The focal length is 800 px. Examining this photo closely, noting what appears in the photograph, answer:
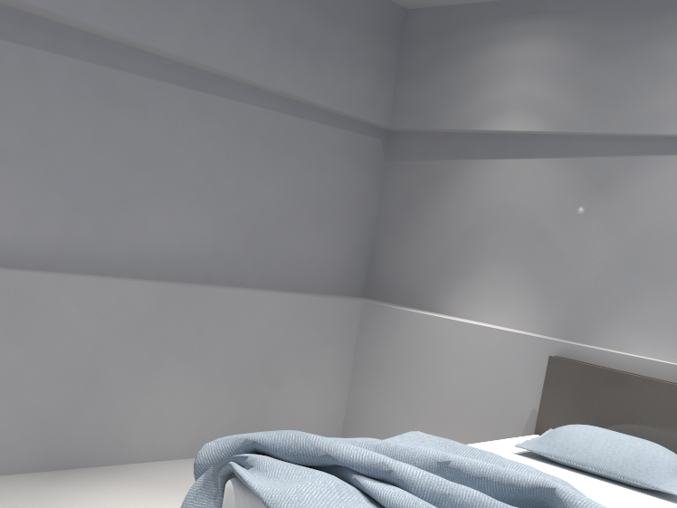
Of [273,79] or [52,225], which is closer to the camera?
[52,225]

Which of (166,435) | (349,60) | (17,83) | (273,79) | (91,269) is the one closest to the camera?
(17,83)

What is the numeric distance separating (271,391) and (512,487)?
2158 millimetres

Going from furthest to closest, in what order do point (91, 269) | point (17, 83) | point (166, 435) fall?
1. point (166, 435)
2. point (91, 269)
3. point (17, 83)

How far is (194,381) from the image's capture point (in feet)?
13.5

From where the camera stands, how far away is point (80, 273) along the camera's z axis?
3718mm

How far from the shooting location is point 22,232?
3481 millimetres

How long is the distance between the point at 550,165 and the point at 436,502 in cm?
256

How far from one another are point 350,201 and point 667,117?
74.1 inches

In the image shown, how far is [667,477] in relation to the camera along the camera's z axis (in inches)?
129

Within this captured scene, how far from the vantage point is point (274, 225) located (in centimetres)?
461

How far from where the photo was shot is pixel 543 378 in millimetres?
4249

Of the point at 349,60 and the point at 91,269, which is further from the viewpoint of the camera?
the point at 349,60

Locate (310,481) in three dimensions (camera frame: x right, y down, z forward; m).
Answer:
(-0.08, 0.68, 2.39)

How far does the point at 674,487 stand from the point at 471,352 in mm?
1446

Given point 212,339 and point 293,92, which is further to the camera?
point 293,92

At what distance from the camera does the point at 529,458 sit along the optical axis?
139 inches

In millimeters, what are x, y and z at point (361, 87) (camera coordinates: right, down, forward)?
(137, -1004, 4876)

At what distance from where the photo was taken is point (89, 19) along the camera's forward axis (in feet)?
11.3

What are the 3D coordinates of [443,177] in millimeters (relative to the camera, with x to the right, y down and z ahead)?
(637, -464, 4958)

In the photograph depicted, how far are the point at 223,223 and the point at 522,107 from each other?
1.79 m

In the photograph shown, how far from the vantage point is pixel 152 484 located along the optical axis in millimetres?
3636

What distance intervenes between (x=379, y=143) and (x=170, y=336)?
2007 mm
